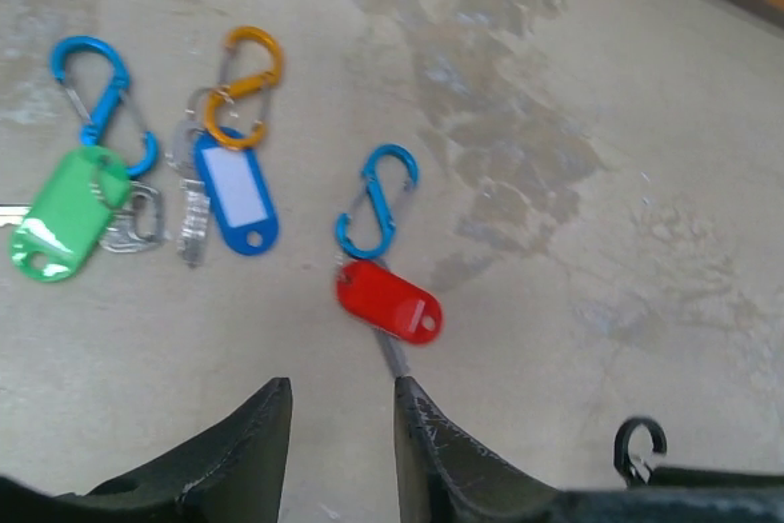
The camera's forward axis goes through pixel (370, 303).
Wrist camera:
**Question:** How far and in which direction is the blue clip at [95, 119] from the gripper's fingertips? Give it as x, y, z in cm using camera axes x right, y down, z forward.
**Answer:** (-8.5, -8.7, 2.5)

